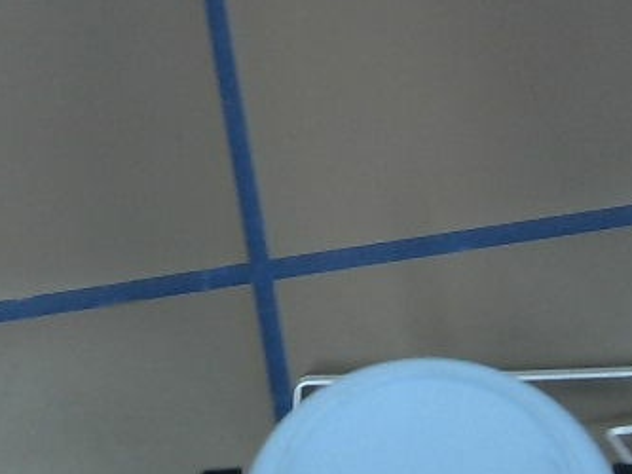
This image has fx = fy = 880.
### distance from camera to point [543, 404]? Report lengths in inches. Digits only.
5.3

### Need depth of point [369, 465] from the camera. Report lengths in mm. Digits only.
131

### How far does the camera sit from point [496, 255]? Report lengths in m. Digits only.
0.416

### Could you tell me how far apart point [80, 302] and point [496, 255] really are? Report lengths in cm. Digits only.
19.7

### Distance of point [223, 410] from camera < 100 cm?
Yes.

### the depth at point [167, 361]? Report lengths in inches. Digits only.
16.5

